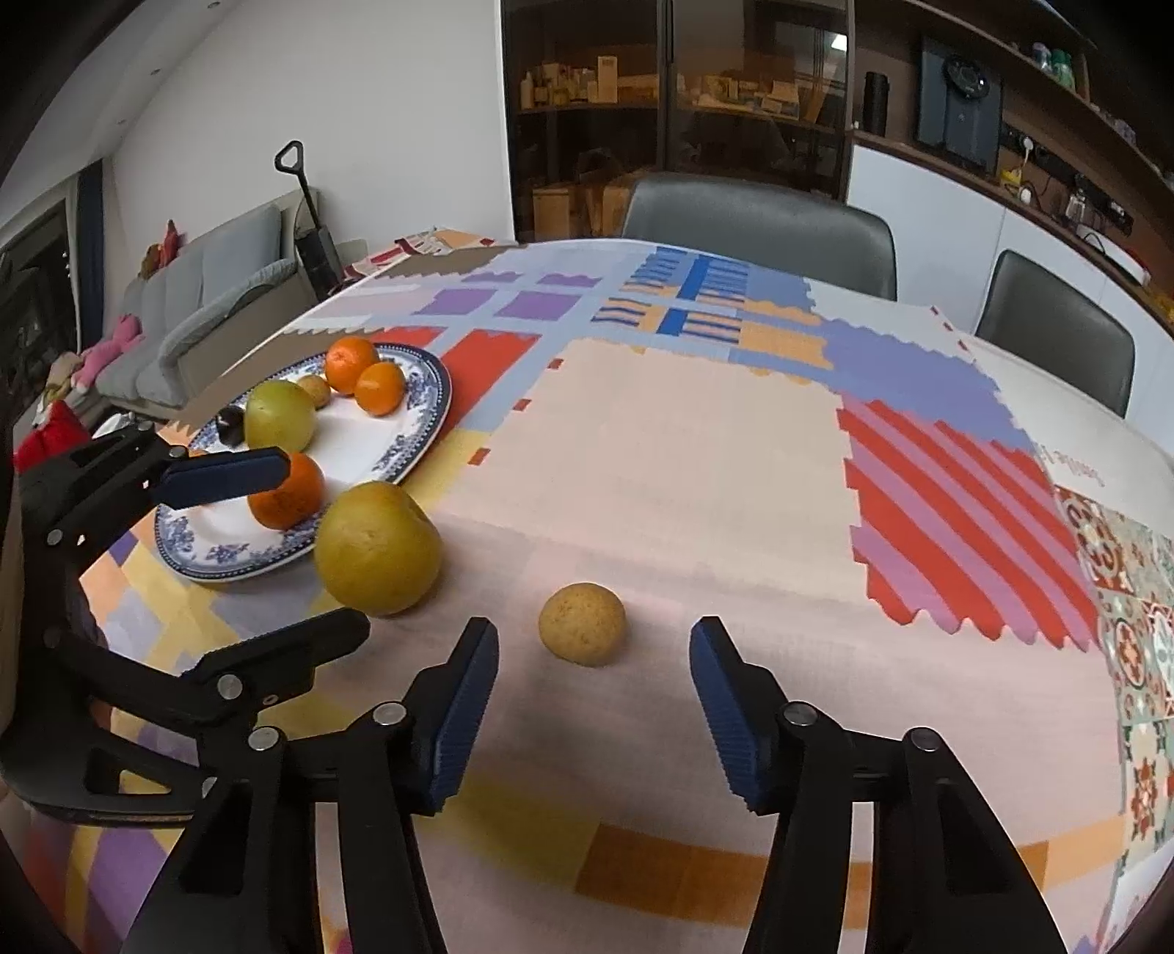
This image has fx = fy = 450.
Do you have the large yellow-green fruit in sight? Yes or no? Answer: Yes.
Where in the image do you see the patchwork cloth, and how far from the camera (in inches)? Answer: (x=698, y=456), 8.8 in
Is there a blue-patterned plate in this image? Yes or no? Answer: Yes.
